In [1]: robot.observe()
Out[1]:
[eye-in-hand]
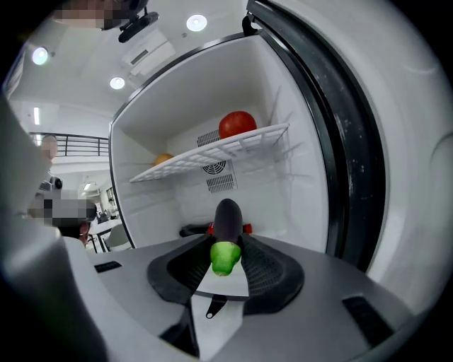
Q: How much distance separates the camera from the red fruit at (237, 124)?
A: 18.4 cm
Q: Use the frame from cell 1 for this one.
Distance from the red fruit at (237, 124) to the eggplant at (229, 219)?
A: 16.4 cm
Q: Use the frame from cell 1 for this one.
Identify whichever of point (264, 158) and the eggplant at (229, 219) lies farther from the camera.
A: point (264, 158)
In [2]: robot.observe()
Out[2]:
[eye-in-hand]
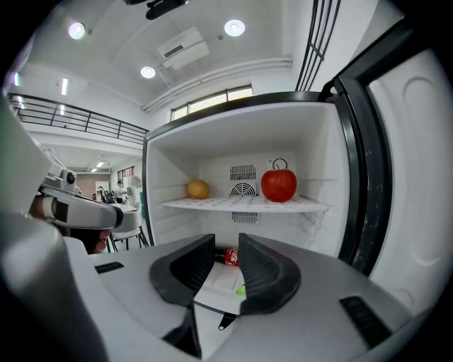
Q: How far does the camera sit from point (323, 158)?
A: 14.4 cm
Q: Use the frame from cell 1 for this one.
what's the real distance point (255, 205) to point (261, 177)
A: 8.9 cm
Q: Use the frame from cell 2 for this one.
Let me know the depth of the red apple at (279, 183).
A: 20.2 cm
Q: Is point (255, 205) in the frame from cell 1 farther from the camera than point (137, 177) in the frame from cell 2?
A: no
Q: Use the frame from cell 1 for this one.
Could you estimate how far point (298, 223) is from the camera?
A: 16.9 cm
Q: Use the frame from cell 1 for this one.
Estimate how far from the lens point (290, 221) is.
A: 22.5 cm
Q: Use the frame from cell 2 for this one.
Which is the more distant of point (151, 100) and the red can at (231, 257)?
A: point (151, 100)
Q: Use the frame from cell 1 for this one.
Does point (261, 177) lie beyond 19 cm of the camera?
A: yes
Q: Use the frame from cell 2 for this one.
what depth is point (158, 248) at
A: 6.7 cm
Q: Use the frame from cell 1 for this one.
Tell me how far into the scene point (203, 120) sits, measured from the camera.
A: 31.9 cm
